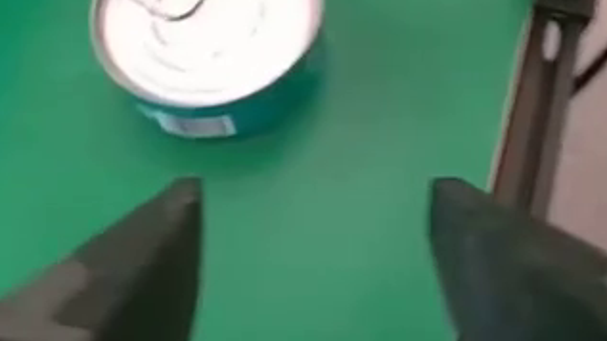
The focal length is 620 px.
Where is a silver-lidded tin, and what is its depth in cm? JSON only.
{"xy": [207, 8], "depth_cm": 21.5}
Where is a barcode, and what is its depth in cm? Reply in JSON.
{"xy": [194, 127], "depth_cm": 22.5}
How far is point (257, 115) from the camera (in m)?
0.226
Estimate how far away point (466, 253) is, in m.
0.089
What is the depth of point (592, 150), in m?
1.016
